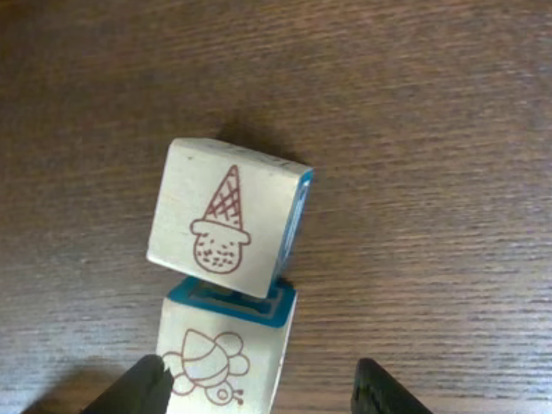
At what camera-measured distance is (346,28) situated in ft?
0.394

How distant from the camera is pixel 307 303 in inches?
5.21

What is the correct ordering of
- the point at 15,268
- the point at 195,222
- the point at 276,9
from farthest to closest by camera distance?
the point at 15,268
the point at 276,9
the point at 195,222

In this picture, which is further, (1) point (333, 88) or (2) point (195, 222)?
(1) point (333, 88)

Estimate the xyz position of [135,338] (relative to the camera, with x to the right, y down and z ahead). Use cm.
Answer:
(-4.6, 4.3, 14.4)

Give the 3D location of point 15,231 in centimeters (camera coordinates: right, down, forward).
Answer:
(-8.7, 0.8, 14.7)

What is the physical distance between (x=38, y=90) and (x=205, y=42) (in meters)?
0.056

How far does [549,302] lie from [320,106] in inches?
3.15

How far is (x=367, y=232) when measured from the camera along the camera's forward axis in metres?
0.127

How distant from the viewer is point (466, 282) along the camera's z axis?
0.406ft

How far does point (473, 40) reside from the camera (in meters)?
0.116

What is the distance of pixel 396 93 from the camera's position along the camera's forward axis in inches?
4.73

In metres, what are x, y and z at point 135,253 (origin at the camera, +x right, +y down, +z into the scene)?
(-0.044, 0.015, 0.140)

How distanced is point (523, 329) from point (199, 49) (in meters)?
0.118

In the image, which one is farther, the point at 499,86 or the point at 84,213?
the point at 84,213

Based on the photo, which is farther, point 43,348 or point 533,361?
point 43,348

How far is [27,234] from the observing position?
146 mm

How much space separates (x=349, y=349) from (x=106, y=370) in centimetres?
8.1

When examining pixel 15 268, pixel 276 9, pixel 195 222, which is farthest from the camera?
pixel 15 268

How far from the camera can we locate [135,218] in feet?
0.454

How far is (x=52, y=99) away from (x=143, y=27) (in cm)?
3.7

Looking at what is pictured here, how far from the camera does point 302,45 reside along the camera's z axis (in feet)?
0.403

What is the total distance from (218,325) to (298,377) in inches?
1.74
